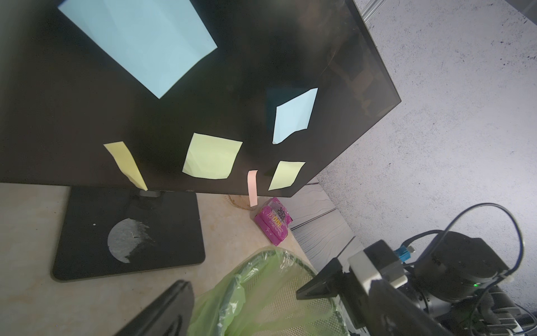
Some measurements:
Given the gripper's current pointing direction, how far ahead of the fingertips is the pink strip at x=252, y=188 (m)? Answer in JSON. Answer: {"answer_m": 0.279}
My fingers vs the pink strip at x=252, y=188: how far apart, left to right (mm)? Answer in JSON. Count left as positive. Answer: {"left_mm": 42}
